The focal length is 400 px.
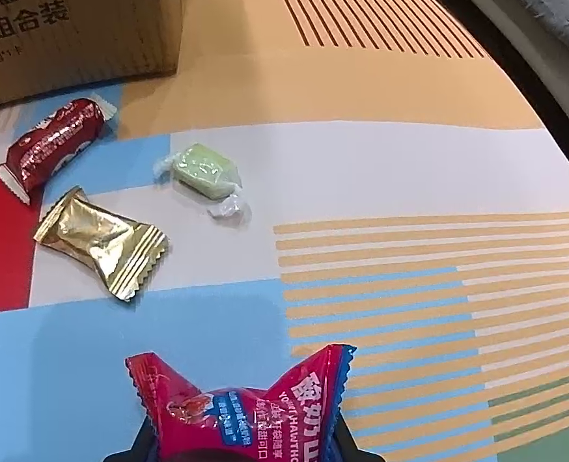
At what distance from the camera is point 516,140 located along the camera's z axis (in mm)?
207

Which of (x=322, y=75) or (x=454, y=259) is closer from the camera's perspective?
(x=454, y=259)

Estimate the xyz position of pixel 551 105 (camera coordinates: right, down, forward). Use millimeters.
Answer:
(686, -359, 839)

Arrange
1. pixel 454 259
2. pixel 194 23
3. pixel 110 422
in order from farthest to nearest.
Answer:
pixel 194 23, pixel 454 259, pixel 110 422

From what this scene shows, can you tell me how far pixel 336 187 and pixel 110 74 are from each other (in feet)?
0.44

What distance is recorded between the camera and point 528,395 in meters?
0.13

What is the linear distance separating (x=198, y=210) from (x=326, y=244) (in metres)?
0.05

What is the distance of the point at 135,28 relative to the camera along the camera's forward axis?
17.2 cm

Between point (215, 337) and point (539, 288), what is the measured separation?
145 mm

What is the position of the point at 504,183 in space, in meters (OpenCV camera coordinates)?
(0.114, -0.029, 0.187)

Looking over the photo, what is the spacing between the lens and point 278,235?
0.16 m

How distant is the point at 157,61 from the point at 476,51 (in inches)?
8.58

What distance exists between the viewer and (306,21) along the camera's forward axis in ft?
0.82

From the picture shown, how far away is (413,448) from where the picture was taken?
0.12m

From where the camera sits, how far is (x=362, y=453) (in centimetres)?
8.3

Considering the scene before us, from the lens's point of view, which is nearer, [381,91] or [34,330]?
[34,330]

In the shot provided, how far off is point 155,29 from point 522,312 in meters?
0.21

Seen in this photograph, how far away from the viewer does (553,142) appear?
213mm

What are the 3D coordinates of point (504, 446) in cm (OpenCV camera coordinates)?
(8.8, 7.6, 12.1)

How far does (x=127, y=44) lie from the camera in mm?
180

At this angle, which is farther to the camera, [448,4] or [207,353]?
[448,4]

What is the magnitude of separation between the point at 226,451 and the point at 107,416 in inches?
2.26

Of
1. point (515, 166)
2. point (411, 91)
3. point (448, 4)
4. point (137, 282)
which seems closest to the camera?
point (137, 282)
